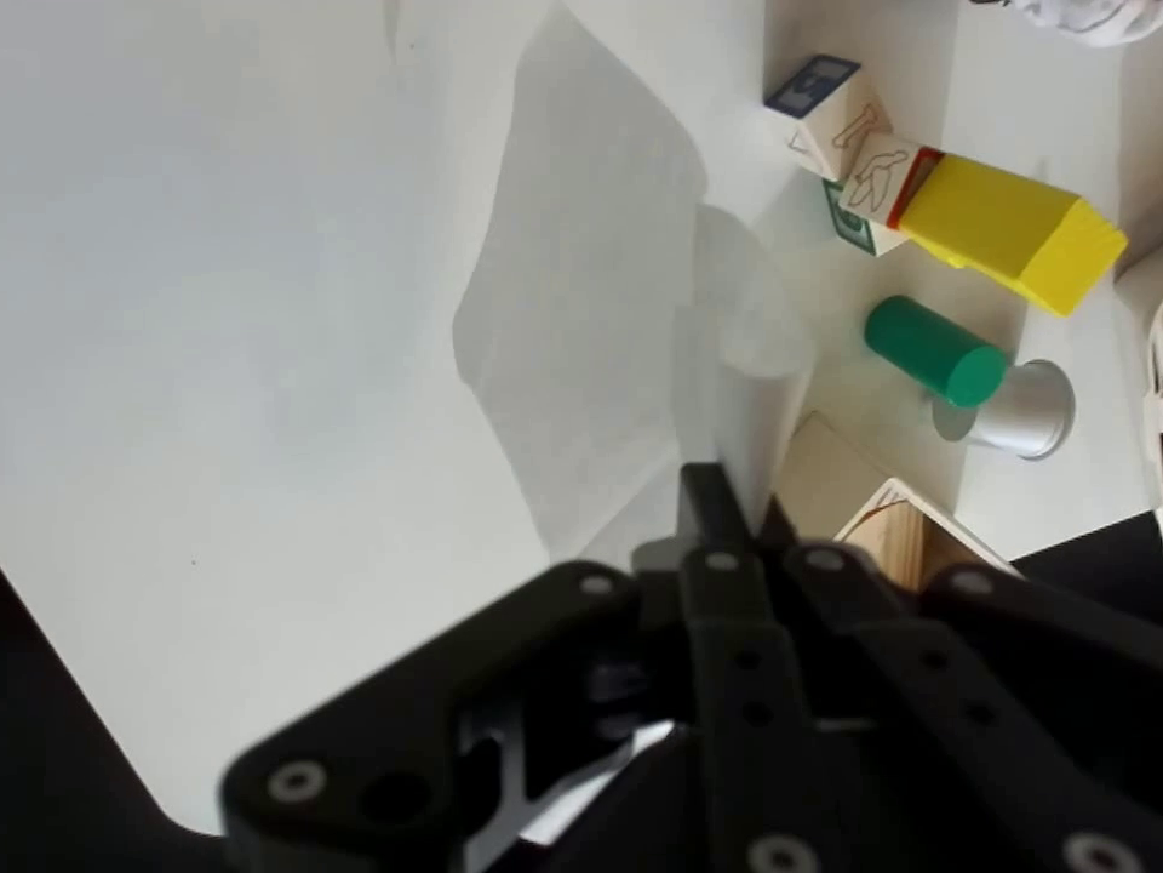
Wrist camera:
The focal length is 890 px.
**How far apart, point to point, are the yellow block at (998, 229) and the green cylinder at (924, 346)?**
About 10.5 cm

**The green cylinder: how long?**
About 6.5 cm

**What's the camera's distance to the silvery cup?**
About 40.6 cm

**Width across the green cylinder, please.**
About 2.9 cm

